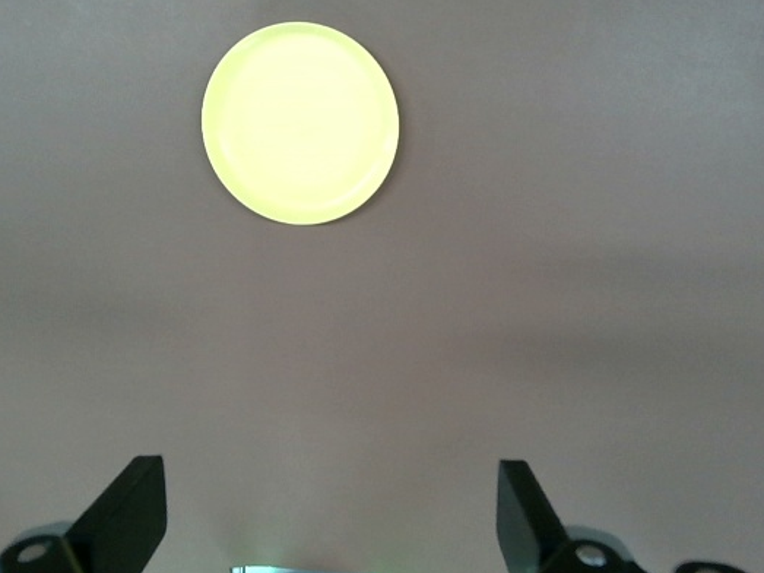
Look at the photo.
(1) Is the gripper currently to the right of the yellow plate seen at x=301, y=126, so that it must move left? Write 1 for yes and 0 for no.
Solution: 1
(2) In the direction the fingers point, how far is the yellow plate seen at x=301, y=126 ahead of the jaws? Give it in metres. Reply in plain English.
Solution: The approach depth from the fingertips to the yellow plate seen at x=301, y=126 is about 0.399 m.
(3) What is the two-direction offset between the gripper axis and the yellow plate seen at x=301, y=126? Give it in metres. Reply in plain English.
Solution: In gripper coordinates, pointing the fingers straight at the yellow plate seen at x=301, y=126 calls for a shift of 0.055 m left and 0.151 m up.
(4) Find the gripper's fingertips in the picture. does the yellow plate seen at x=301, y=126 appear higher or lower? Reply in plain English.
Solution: The yellow plate seen at x=301, y=126 is higher in the picture.
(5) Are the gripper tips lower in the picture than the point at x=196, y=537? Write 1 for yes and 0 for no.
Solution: 0.
